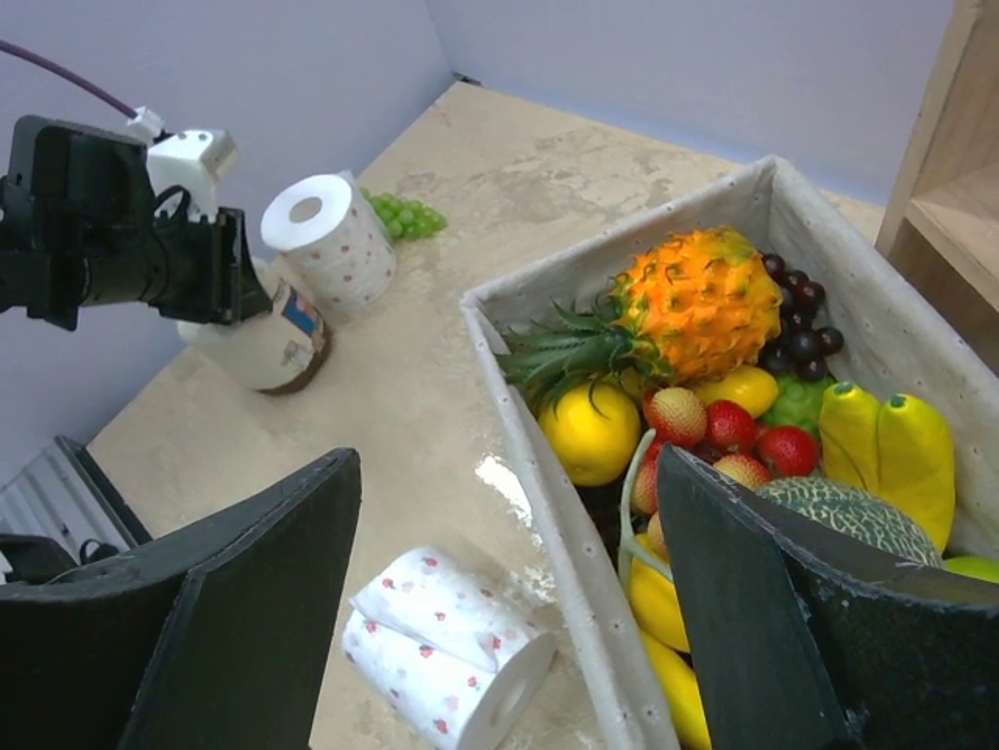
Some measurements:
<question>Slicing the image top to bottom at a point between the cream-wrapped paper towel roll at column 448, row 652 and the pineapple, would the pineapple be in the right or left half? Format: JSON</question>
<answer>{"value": "right"}</answer>
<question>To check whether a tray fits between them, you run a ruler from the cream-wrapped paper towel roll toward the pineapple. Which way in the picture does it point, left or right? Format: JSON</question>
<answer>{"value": "right"}</answer>
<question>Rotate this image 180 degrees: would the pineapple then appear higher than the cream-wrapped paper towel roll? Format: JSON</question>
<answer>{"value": "no"}</answer>
